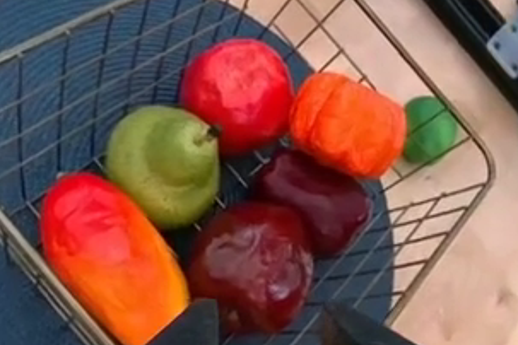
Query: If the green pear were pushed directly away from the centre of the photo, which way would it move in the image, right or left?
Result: left
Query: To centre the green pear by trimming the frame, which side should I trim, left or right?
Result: right
